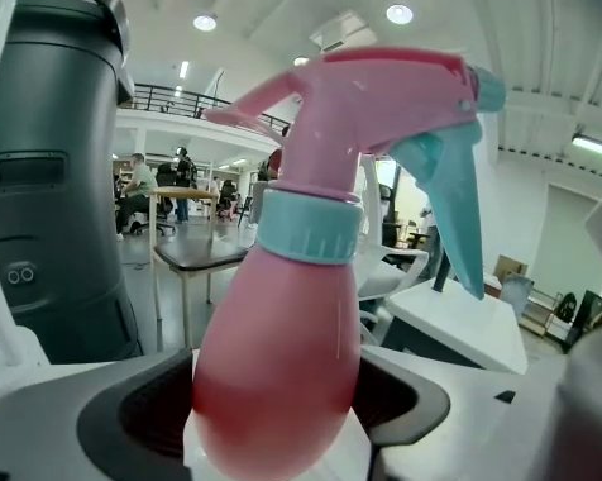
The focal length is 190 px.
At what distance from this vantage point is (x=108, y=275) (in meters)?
0.267

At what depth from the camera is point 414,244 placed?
6.592 feet

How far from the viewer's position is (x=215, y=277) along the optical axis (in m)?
1.486

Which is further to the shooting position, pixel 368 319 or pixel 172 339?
pixel 368 319

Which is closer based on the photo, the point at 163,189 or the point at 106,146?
the point at 106,146

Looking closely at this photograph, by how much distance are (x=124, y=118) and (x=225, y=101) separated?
9.791ft

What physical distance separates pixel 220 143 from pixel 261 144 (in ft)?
4.196

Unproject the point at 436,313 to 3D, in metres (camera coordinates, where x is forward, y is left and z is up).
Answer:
(0.490, -0.402, -0.199)

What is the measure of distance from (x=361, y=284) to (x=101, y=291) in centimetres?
77.1

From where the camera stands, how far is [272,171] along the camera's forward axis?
2.074 metres

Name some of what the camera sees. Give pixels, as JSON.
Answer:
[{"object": "pink spray bottle", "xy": [286, 346]}]

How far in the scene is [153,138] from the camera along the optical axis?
421.1cm

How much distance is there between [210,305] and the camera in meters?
1.084

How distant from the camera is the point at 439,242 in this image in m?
2.629

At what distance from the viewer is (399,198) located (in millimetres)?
4817

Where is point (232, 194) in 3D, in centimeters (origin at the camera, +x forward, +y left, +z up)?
(506.8, 188.2, 132.0)

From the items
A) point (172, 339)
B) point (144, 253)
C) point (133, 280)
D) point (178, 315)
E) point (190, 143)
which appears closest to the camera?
point (172, 339)

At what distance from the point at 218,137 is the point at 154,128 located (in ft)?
5.877
